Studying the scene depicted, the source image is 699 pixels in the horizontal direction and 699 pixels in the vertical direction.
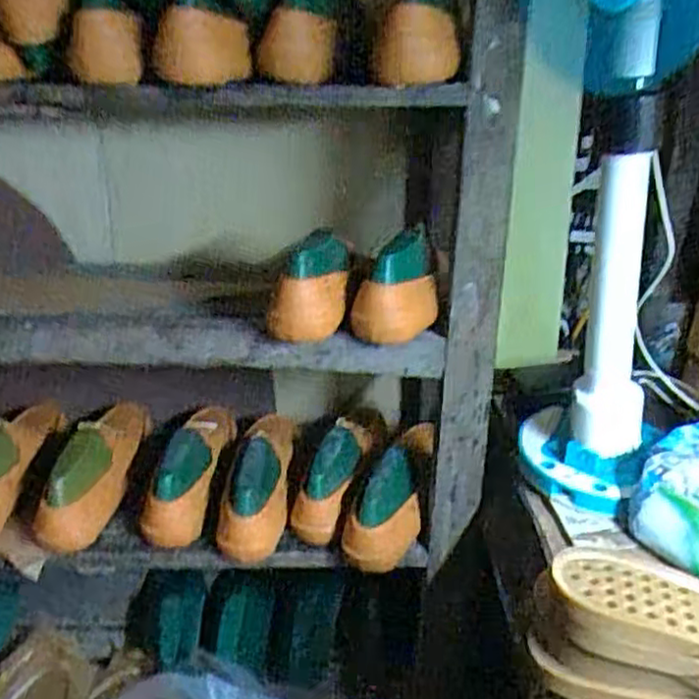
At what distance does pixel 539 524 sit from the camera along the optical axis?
685 millimetres

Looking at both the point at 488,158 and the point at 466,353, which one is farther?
the point at 466,353

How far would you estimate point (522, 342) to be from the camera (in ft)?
3.10

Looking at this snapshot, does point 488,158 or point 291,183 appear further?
point 291,183

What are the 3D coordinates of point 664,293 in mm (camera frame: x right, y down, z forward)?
(407, -73, 907)

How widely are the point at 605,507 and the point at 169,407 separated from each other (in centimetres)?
80.3

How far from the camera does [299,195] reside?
0.92m

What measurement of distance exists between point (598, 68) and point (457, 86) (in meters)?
0.16

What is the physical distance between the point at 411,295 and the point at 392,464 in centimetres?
24.9

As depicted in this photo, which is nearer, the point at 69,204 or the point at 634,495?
the point at 634,495

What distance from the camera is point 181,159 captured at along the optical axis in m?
0.98

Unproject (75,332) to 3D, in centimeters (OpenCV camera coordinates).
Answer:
(-28.6, -1.8, 73.2)

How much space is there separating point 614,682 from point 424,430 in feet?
1.71

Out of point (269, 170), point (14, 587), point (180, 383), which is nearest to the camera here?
point (269, 170)

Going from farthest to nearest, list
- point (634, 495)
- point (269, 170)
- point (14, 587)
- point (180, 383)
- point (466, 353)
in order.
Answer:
1. point (180, 383)
2. point (14, 587)
3. point (269, 170)
4. point (466, 353)
5. point (634, 495)

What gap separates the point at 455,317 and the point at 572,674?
35.4cm

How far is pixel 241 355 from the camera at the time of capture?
733 mm

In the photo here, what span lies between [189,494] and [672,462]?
0.53 metres

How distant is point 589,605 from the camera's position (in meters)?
0.46

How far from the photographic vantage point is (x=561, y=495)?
690 millimetres

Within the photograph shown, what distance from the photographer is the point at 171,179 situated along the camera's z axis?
3.310ft

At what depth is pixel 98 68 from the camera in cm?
71.6

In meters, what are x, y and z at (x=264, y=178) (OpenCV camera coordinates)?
(-0.110, -0.222, 0.908)
